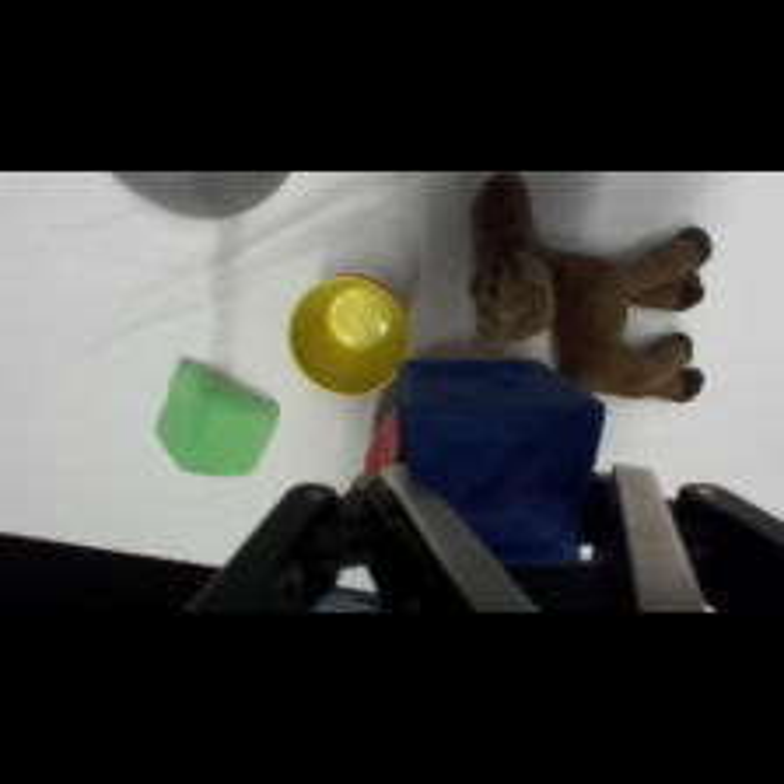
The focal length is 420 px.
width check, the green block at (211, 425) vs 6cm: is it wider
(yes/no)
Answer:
yes
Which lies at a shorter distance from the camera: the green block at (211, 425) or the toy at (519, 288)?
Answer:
toy
